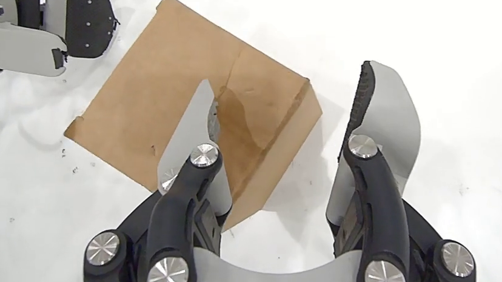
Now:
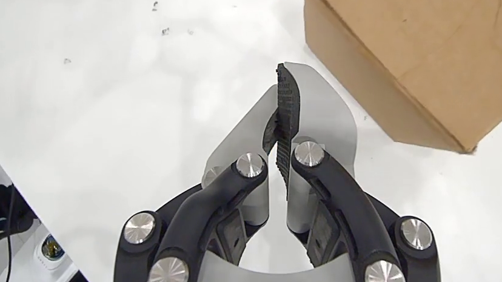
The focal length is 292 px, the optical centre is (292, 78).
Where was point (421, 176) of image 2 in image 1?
[290, 220]
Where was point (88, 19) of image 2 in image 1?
[16, 183]
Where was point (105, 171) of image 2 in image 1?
out of view
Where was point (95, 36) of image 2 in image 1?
[24, 195]
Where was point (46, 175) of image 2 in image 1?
out of view
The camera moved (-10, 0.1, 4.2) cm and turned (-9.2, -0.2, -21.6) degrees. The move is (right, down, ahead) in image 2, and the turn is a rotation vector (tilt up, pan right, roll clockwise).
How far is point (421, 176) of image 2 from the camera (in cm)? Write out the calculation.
In image 1: (290, 220)
Lens distortion: too large to triangulate
Depth ~ 15.8 cm
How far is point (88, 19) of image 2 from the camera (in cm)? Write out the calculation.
In image 1: (16, 183)
Lens distortion: too large to triangulate
Depth ~ 20.2 cm
